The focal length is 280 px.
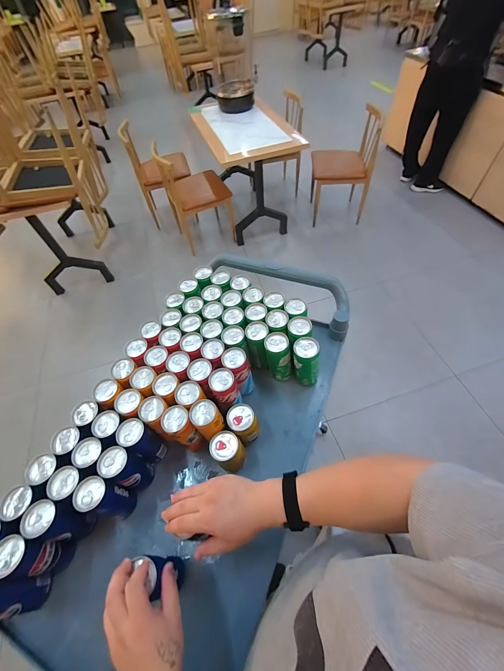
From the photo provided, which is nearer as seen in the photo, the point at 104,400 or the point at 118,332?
the point at 104,400

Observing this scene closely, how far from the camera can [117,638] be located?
0.351m

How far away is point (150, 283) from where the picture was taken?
227.8cm

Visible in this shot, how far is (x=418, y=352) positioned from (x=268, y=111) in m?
2.216

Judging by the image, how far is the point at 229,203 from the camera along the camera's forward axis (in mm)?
2200

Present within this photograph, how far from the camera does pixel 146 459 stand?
0.607m

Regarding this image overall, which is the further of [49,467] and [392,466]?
[49,467]

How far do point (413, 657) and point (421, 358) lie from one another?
2016 millimetres

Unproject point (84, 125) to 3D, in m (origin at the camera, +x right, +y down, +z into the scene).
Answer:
(-1.177, -1.480, 1.961)

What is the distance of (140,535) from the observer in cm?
58.2

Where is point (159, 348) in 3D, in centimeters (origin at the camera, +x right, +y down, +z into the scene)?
(-22.0, 3.0, 66.6)

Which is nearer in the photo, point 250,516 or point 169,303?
point 250,516

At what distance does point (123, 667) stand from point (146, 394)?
0.383 m

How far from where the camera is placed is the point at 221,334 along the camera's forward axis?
2.161 ft

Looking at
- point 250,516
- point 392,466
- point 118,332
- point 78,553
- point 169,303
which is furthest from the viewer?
point 118,332

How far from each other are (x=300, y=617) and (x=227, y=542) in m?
0.127

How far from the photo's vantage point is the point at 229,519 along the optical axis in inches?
15.90

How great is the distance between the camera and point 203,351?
25.41 inches

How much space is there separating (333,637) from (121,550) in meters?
0.479

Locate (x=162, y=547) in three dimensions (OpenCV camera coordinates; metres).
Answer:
(-0.190, 0.451, 0.592)

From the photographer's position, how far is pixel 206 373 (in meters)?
0.622

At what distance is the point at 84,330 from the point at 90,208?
0.874m

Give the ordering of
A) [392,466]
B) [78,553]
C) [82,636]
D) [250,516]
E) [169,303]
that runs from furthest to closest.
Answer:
[169,303]
[78,553]
[82,636]
[250,516]
[392,466]
